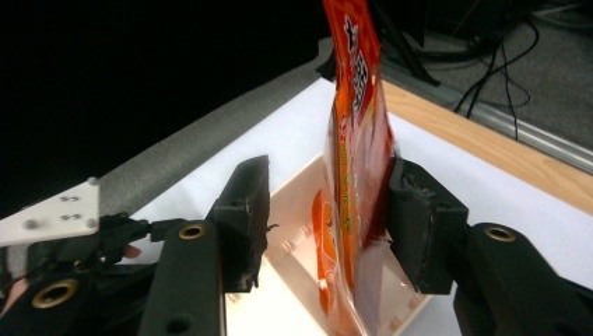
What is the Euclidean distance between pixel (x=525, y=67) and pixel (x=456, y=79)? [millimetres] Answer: 278 mm.
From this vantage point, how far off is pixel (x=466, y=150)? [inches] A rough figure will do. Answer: 15 in.
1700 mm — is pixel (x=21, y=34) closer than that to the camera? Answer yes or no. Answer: Yes.
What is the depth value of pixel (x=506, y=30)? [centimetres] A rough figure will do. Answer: 134 cm.
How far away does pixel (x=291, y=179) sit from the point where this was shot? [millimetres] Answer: 276 mm.
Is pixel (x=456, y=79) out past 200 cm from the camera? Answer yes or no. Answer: No.
